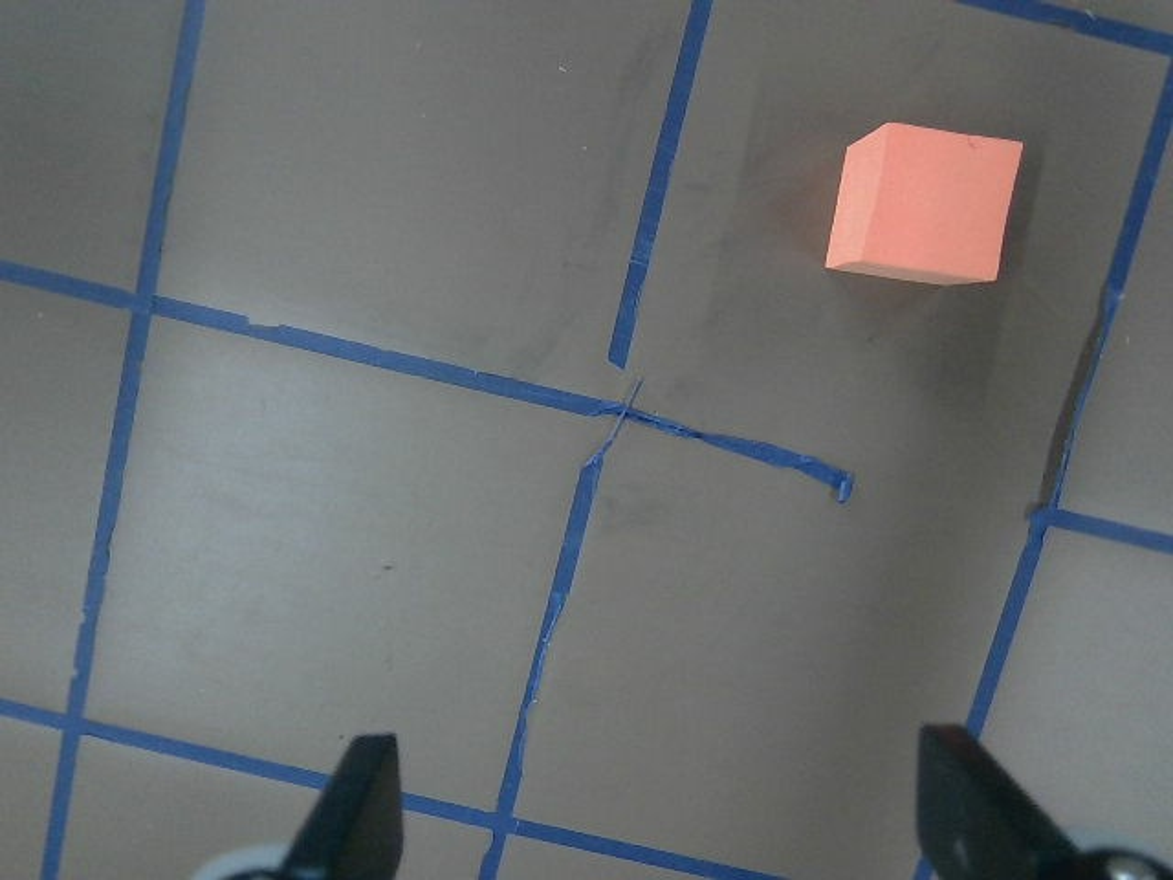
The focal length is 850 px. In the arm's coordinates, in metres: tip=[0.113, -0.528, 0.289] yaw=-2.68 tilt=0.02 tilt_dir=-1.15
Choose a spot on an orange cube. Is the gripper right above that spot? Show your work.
Orange cube: pixel (922, 206)
Going straight down, the gripper lands at: (617, 507)
Offset right in the picture ~ 0.134 m
Offset up in the picture ~ 0.140 m
Picture right, in the arm's axes = (cos(yaw), sin(yaw)) = (cos(-2.68), sin(-2.68)) = (-0.895, -0.445)
Picture up, in the arm's axes = (-sin(yaw), cos(yaw)) = (0.445, -0.895)
Move = offset right * picture right + offset up * picture up = 0.134 * (-0.895, -0.445) + 0.140 * (0.445, -0.895) = (-0.058, -0.185) m
Target = tip + move = (0.113, -0.528) + (-0.058, -0.185) = (0.055, -0.713) m
Distance to move = sqrt((-0.058)**2 + (-0.185)**2) = 0.194 m
Lined up (within 0.02 m)? 0.194 >= 0.02, so no
